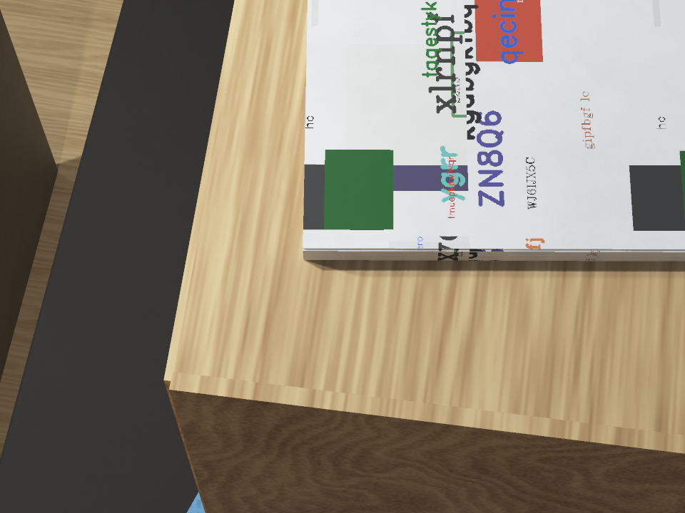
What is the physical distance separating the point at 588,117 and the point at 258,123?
169mm

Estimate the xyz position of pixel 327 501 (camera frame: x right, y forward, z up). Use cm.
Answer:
(-0.9, 97.9, -13.8)

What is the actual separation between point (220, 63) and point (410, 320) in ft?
1.800

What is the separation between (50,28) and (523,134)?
1.560 meters

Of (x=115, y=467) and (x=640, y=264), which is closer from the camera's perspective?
(x=640, y=264)

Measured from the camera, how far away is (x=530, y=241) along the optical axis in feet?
2.792

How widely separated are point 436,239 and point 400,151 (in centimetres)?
5.1

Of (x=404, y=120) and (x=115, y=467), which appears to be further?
(x=115, y=467)

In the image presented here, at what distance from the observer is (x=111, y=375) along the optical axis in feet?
4.090

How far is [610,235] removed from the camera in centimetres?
85.2

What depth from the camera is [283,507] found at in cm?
100.4

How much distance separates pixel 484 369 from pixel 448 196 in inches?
3.52

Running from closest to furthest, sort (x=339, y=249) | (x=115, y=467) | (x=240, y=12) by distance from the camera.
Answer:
(x=339, y=249), (x=240, y=12), (x=115, y=467)

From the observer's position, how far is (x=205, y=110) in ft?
4.374

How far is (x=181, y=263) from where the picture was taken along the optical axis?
1281 mm

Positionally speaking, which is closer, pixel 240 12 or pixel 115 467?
pixel 240 12

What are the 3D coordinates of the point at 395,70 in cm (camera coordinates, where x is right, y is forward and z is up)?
(2.7, 89.0, 9.6)

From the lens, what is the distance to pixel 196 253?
864 mm

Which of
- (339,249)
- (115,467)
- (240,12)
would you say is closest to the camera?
(339,249)

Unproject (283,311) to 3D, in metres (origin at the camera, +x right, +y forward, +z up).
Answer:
(-0.029, 0.851, -0.027)

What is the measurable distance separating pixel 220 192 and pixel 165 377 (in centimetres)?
10.2

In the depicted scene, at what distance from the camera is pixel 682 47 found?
89.4 centimetres

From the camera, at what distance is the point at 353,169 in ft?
2.847
